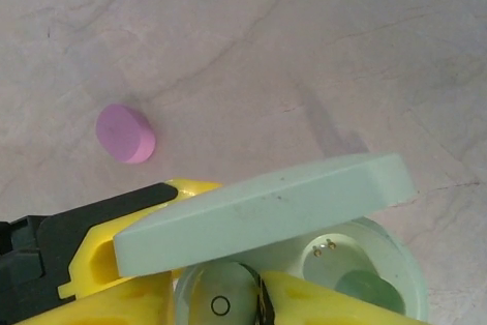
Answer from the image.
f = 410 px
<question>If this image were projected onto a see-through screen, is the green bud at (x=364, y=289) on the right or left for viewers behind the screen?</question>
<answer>left</answer>
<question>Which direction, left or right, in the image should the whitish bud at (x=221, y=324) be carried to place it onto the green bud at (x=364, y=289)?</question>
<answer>right</answer>
